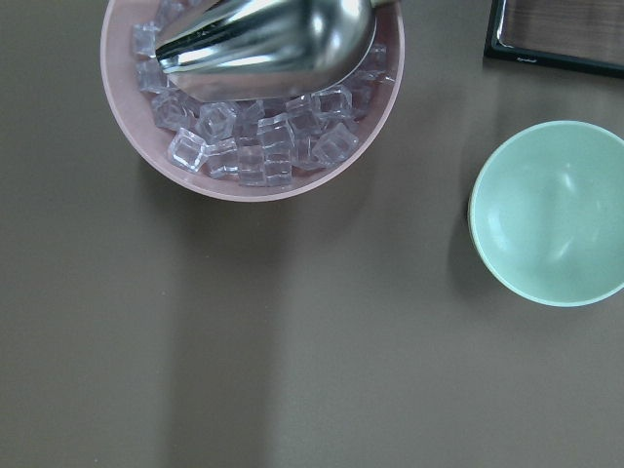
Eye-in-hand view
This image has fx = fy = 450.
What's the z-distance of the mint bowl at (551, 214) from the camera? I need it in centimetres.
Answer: 37.7 centimetres.
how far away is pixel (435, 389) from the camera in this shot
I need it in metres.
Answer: 0.387 metres.
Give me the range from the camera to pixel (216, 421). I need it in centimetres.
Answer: 39.2 centimetres.
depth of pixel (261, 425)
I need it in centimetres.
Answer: 39.1 centimetres.
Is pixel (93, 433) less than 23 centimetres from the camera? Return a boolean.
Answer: False
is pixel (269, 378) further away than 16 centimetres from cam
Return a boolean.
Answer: True
